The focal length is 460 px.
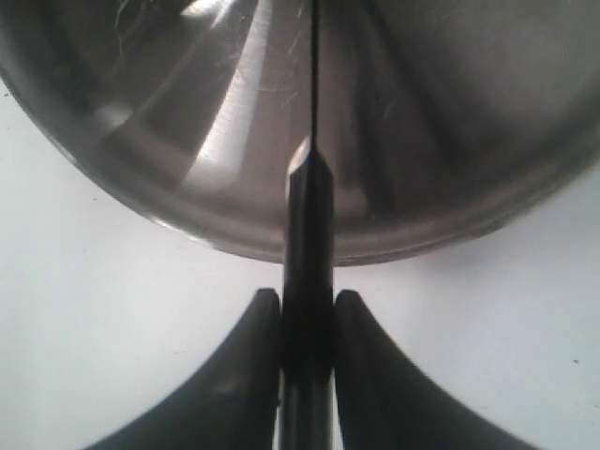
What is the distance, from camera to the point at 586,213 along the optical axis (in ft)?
0.543

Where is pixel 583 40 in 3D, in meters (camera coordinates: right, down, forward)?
(0.084, -0.049, 0.138)

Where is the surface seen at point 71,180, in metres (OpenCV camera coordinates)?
(-0.102, -0.011, 0.210)

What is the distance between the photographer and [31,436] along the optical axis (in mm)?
286

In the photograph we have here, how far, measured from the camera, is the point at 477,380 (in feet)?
0.658

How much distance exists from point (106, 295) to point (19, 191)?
6.4cm

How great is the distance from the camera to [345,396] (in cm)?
9.4

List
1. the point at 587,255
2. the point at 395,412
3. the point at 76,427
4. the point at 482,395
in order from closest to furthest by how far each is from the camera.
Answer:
1. the point at 395,412
2. the point at 587,255
3. the point at 482,395
4. the point at 76,427

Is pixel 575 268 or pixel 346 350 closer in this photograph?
pixel 346 350

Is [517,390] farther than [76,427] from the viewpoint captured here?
No

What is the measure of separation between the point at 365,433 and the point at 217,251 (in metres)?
0.146

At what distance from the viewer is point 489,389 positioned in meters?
0.201

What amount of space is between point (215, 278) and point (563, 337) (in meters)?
0.147

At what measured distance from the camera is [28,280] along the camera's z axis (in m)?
0.238

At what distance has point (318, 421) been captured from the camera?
0.101m

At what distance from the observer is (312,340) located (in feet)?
0.341

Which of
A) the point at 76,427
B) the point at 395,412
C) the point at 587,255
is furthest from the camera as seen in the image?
the point at 76,427

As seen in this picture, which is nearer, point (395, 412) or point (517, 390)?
point (395, 412)

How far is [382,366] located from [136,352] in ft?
0.636

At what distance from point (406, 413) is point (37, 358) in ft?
0.843

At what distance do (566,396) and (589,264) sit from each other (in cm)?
6.2

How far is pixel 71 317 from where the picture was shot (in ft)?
0.791

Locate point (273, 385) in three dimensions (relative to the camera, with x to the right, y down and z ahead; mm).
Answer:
(-5, 34, 87)
